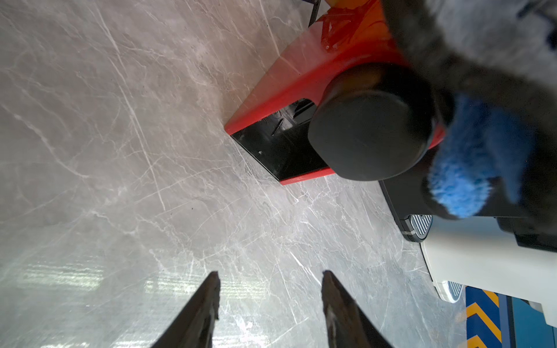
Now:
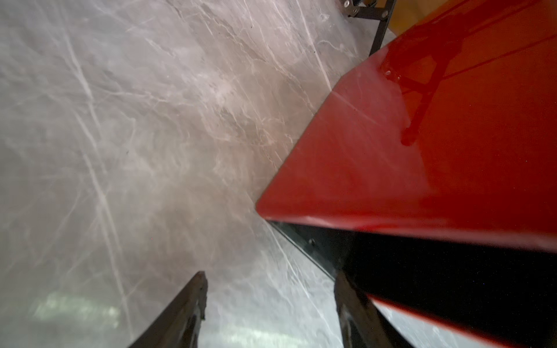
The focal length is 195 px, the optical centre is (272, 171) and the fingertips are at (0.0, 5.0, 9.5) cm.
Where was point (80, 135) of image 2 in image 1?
[115, 73]
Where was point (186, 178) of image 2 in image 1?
[179, 106]
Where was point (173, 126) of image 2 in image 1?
[169, 73]
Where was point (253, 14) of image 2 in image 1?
out of view
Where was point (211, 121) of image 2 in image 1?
[193, 72]
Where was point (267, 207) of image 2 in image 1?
[232, 124]
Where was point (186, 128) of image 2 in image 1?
[178, 75]
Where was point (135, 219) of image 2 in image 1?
[152, 125]
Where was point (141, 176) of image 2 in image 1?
[153, 101]
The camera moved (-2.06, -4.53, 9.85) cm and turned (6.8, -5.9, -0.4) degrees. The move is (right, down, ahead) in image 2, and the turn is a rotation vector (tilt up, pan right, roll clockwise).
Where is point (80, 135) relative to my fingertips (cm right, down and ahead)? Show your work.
Match in image 1: (115, 73)
Lens distortion: small
Corrected for the turn = (115, 73) rotated by (-6.8, 5.9, 0.4) degrees = (153, 105)
Parallax in x = 153 - 80 = 73 px
Pixels from centre = 153 - 272 = -119 px
Depth = (focal length · move right - pixels from centre · move ahead) / parallax = (195 · (-2.06) - (-119) · 9.85) / 73 = (-401.7 - (-1172.15)) / 73 = 770.45 / 73 = 10.6 cm
Right of the camera ≈ -10.5 cm
Down from the camera ≈ -1.8 cm
Offset = (right, down, depth) - fingertips = (-10.5, -1.8, 10.6) - (0.0, 5.0, 9.5) = (-10.5, -6.8, 1.1) cm
Would closing now pinch that exact spot? no
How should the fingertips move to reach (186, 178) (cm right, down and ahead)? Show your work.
Match in image 1: (179, 106)
Lens distortion: small, but non-square pixels can throw off triangulation
Depth ≈ 12.8 cm
Right of the camera = (x - centre x) · depth / focal length = (186 - 272) · 12.8 / 195 = -5.6 cm
Down from the camera = (y - centre y) · depth / focal length = (178 - 171) · 12.8 / 195 = 0.5 cm
Offset = (right, down, depth) - fingertips = (-5.6, 0.5, 12.8) - (0.0, 5.0, 9.5) = (-5.6, -4.5, 3.3) cm
Would closing now pinch that exact spot? no
